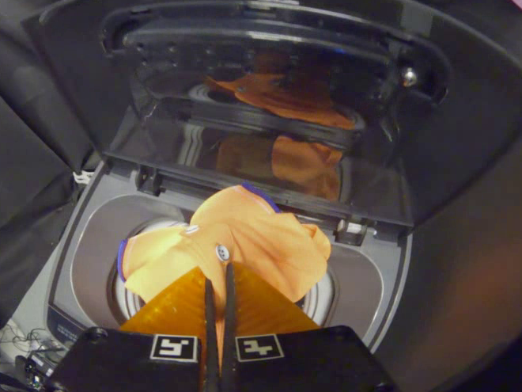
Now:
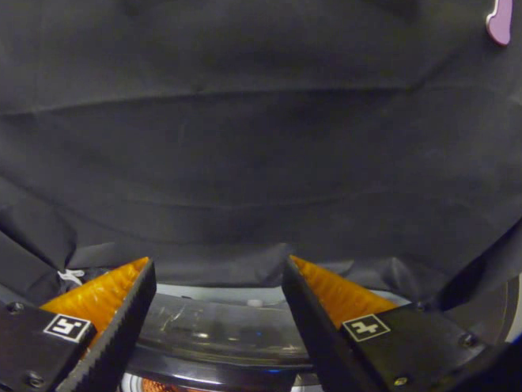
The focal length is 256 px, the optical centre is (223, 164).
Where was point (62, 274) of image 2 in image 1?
[77, 176]
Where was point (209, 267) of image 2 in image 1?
hidden
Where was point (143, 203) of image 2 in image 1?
hidden
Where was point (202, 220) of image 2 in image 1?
hidden
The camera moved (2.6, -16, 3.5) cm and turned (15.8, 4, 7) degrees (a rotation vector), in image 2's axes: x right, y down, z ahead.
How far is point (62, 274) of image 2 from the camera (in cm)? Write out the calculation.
Same point in image 1: (77, 176)
Lens distortion: too large to triangulate
Depth ≈ 96.2 cm
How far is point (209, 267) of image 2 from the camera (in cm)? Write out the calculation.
Same point in image 1: hidden, so can't triangulate
Depth ≈ 61.4 cm
